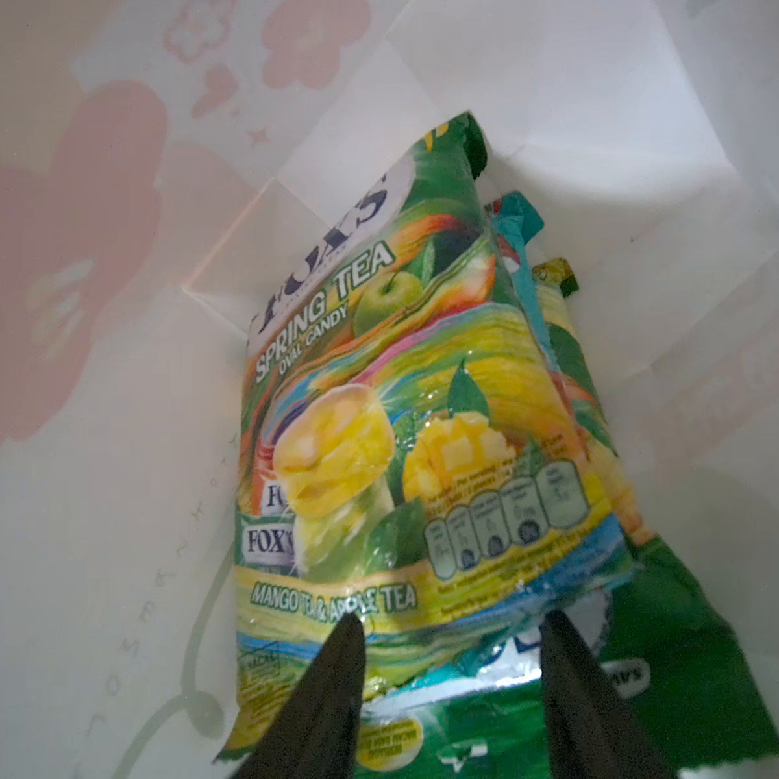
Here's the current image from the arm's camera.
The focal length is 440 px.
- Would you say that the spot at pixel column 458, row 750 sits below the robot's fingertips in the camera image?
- yes
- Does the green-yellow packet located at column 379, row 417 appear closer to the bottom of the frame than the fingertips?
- no
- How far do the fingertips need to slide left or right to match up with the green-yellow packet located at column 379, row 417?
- left by 0.8 inches
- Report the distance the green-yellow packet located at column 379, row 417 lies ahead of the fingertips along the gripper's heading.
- 2.0 inches
